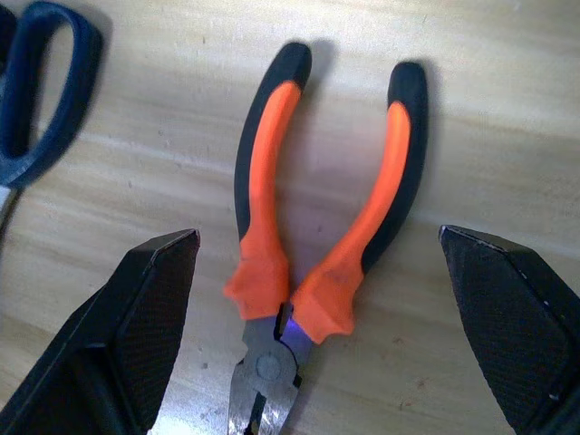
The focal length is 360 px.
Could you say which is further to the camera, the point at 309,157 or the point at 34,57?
the point at 34,57

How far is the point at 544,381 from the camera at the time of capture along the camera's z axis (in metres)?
0.063

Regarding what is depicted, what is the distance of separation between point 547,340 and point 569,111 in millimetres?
90

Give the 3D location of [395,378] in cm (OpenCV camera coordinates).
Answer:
(3.7, 5.4, 11.7)

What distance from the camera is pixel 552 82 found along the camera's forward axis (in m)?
0.117

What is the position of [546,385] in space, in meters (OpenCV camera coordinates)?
(0.046, 0.030, 0.062)

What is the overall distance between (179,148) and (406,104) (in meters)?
0.086

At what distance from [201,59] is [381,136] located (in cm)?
7.9

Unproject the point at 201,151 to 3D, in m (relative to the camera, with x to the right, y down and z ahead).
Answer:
(-0.033, -0.025, 0.140)

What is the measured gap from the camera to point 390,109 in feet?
0.385

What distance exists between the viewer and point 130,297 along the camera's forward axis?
0.212ft

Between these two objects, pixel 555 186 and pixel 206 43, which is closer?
pixel 555 186

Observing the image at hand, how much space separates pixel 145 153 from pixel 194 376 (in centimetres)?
8.9

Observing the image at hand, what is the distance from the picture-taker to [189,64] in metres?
0.145

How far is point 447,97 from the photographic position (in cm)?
12.2

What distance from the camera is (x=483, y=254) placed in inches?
3.20

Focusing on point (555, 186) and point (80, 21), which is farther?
point (80, 21)

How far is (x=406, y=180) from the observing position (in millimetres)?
113

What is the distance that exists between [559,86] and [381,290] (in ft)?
0.292

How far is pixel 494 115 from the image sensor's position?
0.119 m

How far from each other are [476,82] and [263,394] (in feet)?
0.417
